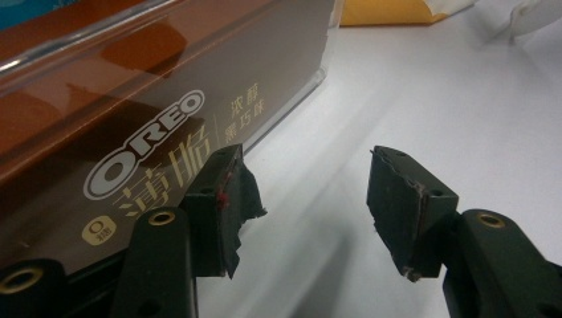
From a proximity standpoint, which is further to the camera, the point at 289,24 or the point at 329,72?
the point at 329,72

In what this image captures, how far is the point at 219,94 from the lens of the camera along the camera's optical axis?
0.097 metres

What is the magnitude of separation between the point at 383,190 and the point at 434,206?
1.7 centimetres

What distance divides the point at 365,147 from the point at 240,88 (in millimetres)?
72

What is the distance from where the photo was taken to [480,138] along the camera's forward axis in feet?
0.507

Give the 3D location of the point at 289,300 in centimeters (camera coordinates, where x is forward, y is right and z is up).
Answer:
(10.2, 0.3, -5.0)

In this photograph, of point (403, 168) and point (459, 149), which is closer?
point (403, 168)

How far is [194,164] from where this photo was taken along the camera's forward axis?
97 mm

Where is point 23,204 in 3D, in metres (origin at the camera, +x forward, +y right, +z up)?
(0.060, -0.054, -0.009)

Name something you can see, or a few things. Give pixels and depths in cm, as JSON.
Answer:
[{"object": "brown Oreo box", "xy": [134, 126], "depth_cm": 7.4}]

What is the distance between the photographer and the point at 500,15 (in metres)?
0.237

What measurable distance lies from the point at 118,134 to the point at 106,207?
0.88 inches

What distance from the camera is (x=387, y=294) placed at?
0.105 m

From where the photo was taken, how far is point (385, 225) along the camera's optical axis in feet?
0.267

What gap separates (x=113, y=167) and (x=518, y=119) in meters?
0.204

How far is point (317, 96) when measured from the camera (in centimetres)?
16.4

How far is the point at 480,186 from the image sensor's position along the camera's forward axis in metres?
0.136

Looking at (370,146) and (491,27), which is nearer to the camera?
(370,146)
